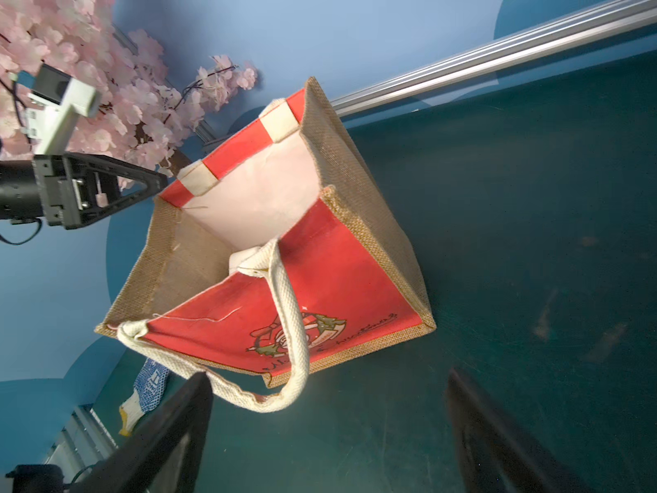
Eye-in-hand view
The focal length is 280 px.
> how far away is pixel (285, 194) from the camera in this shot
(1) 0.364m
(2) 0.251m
1
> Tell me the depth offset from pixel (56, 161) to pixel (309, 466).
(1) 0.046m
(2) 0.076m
2
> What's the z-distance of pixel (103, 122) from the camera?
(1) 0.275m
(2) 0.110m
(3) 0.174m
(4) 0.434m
4
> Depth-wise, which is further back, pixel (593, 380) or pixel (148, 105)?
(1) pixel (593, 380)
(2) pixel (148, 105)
2
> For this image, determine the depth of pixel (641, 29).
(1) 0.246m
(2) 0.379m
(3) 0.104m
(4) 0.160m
2
